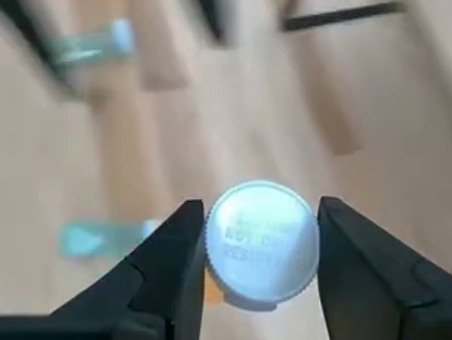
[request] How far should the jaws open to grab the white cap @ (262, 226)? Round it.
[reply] approx. 0.02 meters
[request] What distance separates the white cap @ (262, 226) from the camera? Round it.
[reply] approx. 0.09 meters
